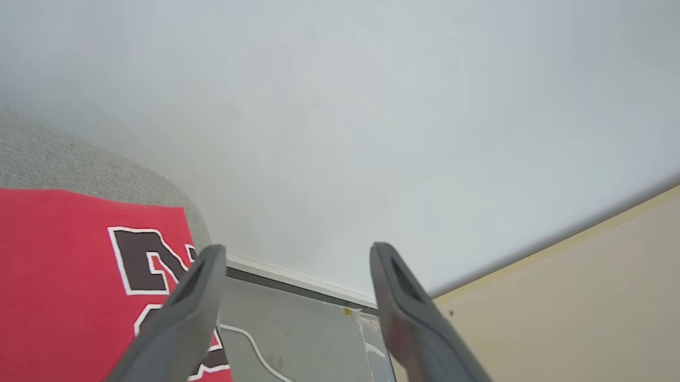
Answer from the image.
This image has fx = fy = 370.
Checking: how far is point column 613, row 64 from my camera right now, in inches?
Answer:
19.2
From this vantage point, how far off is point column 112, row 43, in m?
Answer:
0.365
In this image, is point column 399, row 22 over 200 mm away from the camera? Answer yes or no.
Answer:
yes
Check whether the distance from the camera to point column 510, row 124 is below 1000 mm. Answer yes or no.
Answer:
yes
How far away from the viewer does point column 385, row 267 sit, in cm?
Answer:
9.6
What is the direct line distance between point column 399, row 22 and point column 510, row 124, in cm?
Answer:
22.0
